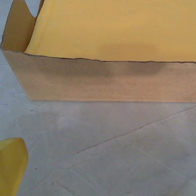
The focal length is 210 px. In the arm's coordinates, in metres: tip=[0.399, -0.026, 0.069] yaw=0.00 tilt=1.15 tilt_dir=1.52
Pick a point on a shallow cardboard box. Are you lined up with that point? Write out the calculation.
Shallow cardboard box: at (147, 81)
Spot straight below the gripper: (121, 176)
Offset right in the picture: about 0.013 m
Offset up in the picture: about 0.049 m
Picture right, in the arm's axes = (cos(yaw), sin(yaw)) = (cos(0.00), sin(0.00)) = (1.000, 0.000)
Picture up, in the arm's axes = (-sin(yaw), cos(yaw)) = (0.000, 1.000)
Move = offset right * picture right + offset up * picture up = 0.013 * (1.000, 0.000) + 0.049 * (0.000, 1.000) = (0.013, 0.049) m
New position = tip + move = (0.399, -0.026) + (0.013, 0.049) = (0.412, 0.023) m
Length of the move = sqrt(0.013^2 + 0.049^2) = 0.051 m
Lined up (within 0.02 m)? 0.051 >= 0.02, so no
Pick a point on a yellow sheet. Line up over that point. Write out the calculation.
Yellow sheet: at (147, 8)
Spot straight below the gripper: (121, 176)
Offset right in the picture: about 0.019 m
Offset up in the picture: about 0.136 m
Picture right, in the arm's axes = (cos(yaw), sin(yaw)) = (cos(0.00), sin(0.00)) = (1.000, 0.000)
Picture up, in the arm's axes = (-sin(yaw), cos(yaw)) = (0.000, 1.000)
Move = offset right * picture right + offset up * picture up = 0.019 * (1.000, 0.000) + 0.136 * (0.000, 1.000) = (0.019, 0.136) m
New position = tip + move = (0.399, -0.026) + (0.019, 0.136) = (0.418, 0.110) m
Length of the move = sqrt(0.019^2 + 0.136^2) = 0.137 m
Lined up before the move (within 0.02 m)? 0.137 >= 0.02, so no
